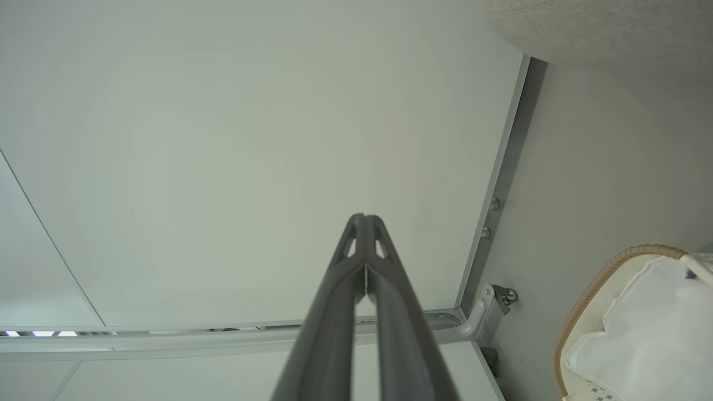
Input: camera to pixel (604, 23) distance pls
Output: 17.6 centimetres.
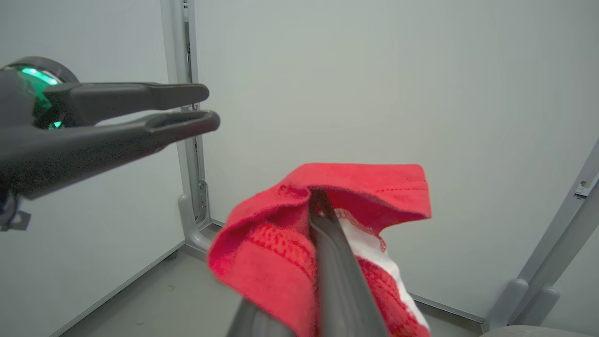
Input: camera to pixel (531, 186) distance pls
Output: 46.7 centimetres.
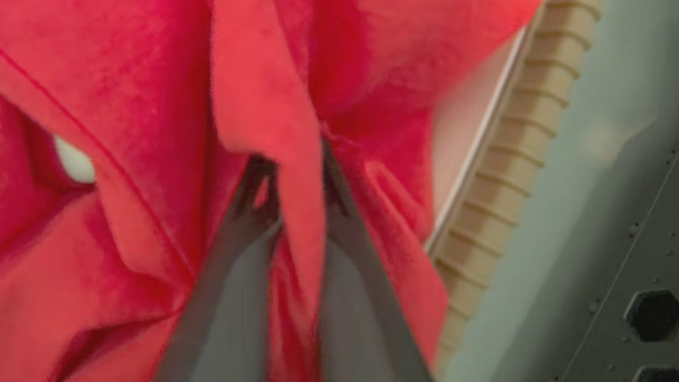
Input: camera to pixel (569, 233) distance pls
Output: 28.9 centimetres.
